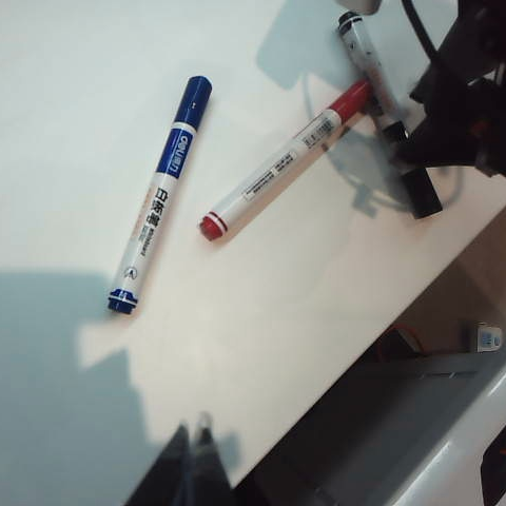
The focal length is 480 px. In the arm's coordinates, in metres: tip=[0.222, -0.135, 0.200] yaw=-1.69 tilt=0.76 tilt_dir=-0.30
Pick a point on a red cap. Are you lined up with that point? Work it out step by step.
Red cap: pixel (350, 102)
Spot straight below the gripper: (166, 395)
Offset right in the picture ≈ 0.106 m
Offset up in the picture ≈ 0.182 m
Picture right, in the arm's axes = (cos(yaw), sin(yaw)) = (cos(-1.69), sin(-1.69)) = (-0.119, -0.993)
Picture up, in the arm's axes = (-sin(yaw), cos(yaw)) = (0.993, -0.119)
Move = offset right × picture right + offset up × picture up = 0.106 × (-0.119, -0.993) + 0.182 × (0.993, -0.119) = (0.168, -0.127) m
Target = tip + move = (0.222, -0.135) + (0.168, -0.127) = (0.390, -0.262) m
Distance to move = √(0.168² + (-0.127)²) = 0.211 m
Lined up (within 0.02 m)? 0.211 ≥ 0.02, so no
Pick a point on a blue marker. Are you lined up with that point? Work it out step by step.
Blue marker: pixel (122, 299)
Spot straight below the gripper: (166, 395)
Offset right in the picture ≈ -0.025 m
Offset up in the picture ≈ 0.049 m
Picture right, in the arm's axes = (cos(yaw), sin(yaw)) = (cos(-1.69), sin(-1.69)) = (-0.119, -0.993)
Picture up, in the arm's axes = (-sin(yaw), cos(yaw)) = (0.993, -0.119)
Move = offset right × picture right + offset up × picture up = -0.025 × (-0.119, -0.993) + 0.049 × (0.993, -0.119) = (0.052, 0.019) m
Target = tip + move = (0.222, -0.135) + (0.052, 0.019) = (0.274, -0.116) m
Distance to move = √(0.052² + 0.019²) = 0.055 m
Lined up (within 0.02 m)? 0.055 ≥ 0.02, so no
